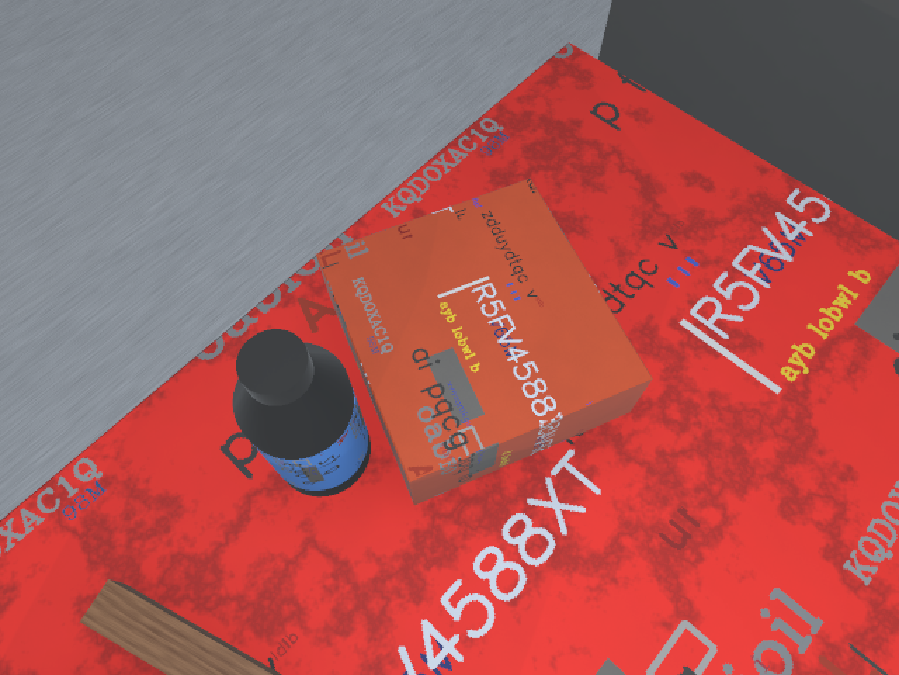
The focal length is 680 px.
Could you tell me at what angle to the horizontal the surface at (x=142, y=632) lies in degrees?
0 degrees
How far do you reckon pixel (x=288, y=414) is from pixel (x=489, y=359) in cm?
11.6 cm
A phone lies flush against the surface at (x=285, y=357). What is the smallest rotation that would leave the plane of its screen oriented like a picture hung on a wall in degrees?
90 degrees
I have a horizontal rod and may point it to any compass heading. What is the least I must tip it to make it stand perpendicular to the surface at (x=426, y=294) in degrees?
90 degrees
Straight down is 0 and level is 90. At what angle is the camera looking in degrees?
26 degrees
